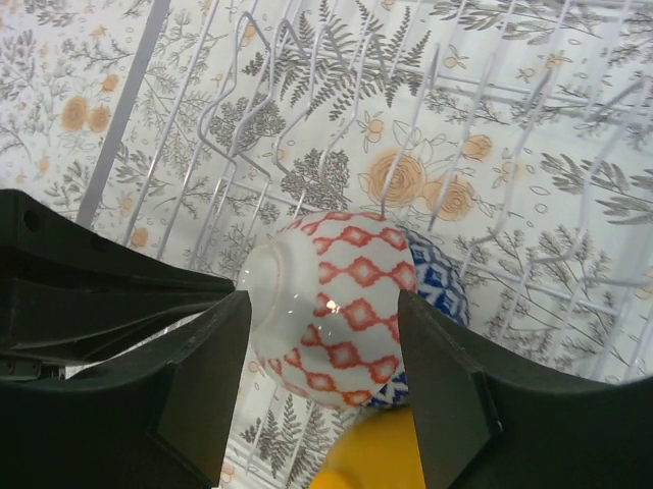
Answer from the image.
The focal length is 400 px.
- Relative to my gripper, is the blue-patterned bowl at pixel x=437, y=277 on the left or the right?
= right
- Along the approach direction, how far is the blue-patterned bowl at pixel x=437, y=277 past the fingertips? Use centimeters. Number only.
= 4.6
